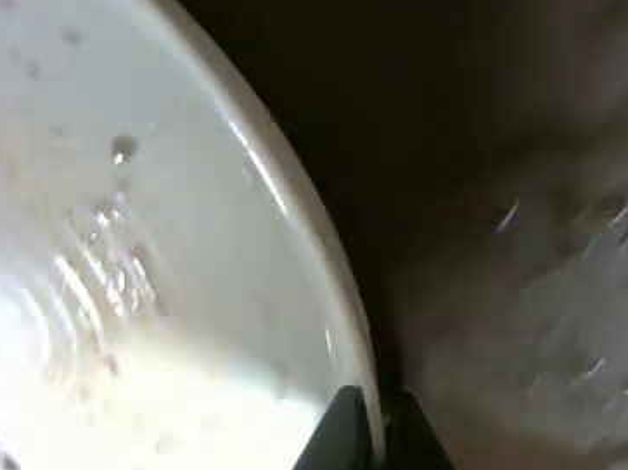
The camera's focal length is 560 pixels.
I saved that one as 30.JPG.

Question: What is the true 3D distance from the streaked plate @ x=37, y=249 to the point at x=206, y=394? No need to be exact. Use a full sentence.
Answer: The direct distance between the streaked plate @ x=37, y=249 and the point at x=206, y=394 works out to 5 cm.

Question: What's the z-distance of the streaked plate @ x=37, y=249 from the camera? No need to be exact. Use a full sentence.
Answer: In camera coordinates, the streaked plate @ x=37, y=249 has a depth of 12 cm.

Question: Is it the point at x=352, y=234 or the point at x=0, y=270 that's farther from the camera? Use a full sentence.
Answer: In terms of distance to the camera, between the point at x=352, y=234 and the point at x=0, y=270 the larger belongs to the point at x=0, y=270.

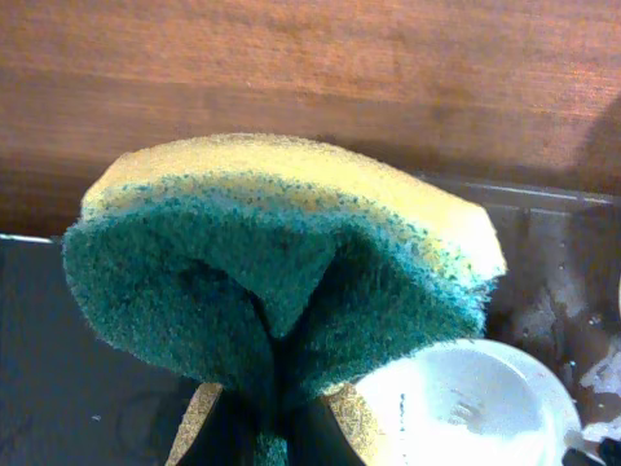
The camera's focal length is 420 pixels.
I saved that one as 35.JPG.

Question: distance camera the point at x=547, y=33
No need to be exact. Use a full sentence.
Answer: Relative to the camera, the point at x=547, y=33 sits at a depth of 28 cm.

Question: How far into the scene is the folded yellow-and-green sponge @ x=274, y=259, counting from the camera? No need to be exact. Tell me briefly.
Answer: The depth of the folded yellow-and-green sponge @ x=274, y=259 is 7 cm.

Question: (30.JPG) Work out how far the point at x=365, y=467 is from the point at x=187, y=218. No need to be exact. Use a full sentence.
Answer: The direct distance between the point at x=365, y=467 and the point at x=187, y=218 works out to 5 cm.

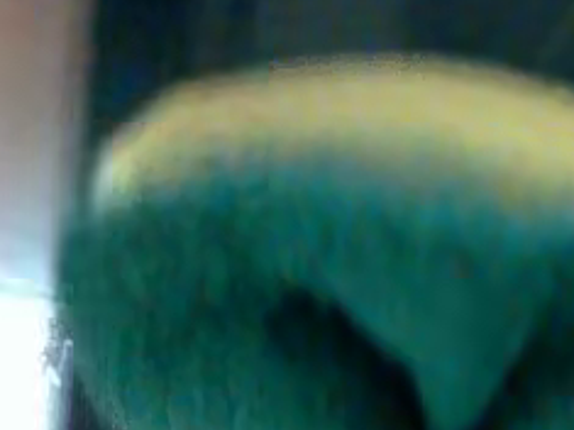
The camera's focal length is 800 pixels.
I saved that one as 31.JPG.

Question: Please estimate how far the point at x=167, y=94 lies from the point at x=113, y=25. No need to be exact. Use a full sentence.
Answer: Measured in 3D, the distance from the point at x=167, y=94 to the point at x=113, y=25 is 2 cm.

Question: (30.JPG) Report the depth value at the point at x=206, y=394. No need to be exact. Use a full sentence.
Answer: Measured from the camera, the point at x=206, y=394 is 12 cm away.

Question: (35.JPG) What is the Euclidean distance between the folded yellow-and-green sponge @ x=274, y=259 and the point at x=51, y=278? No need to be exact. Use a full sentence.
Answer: The real-world distance between the folded yellow-and-green sponge @ x=274, y=259 and the point at x=51, y=278 is approximately 24 cm.

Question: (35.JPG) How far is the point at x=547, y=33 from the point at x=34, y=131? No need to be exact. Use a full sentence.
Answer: distance from the point at x=547, y=33 to the point at x=34, y=131 is roughly 33 cm

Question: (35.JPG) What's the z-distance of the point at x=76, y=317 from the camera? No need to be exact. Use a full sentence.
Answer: In camera coordinates, the point at x=76, y=317 has a depth of 25 cm.

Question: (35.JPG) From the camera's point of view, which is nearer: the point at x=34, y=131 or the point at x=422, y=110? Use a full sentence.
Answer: Checking the point at x=34, y=131 against the point at x=422, y=110, the one with less depth is the point at x=34, y=131.

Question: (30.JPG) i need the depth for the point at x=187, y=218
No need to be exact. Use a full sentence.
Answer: From the lens, the point at x=187, y=218 is about 10 cm away.

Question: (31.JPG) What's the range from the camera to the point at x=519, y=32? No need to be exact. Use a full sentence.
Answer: The point at x=519, y=32 appears at a camera distance of 19 cm.

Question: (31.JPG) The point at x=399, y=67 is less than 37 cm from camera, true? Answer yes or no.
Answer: Yes.

